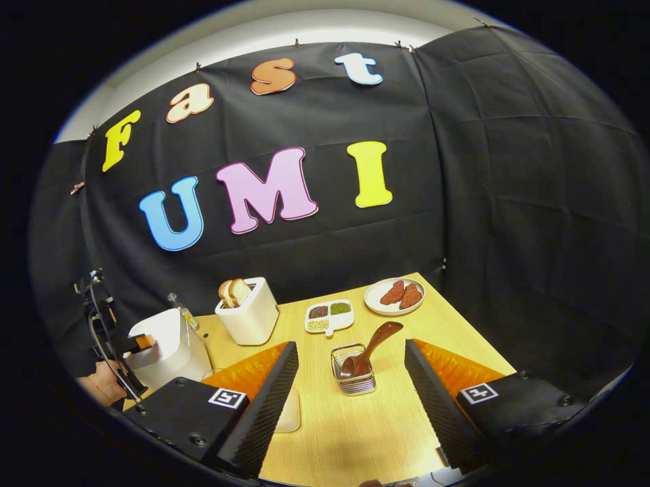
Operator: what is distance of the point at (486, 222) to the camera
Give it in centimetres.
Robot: 66.2
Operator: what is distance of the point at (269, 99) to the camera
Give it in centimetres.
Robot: 67.2
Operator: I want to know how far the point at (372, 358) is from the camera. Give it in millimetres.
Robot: 429
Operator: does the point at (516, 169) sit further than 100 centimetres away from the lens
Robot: no
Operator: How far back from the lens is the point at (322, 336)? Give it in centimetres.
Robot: 56.2
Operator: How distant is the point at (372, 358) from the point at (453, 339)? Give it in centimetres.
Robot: 20.3
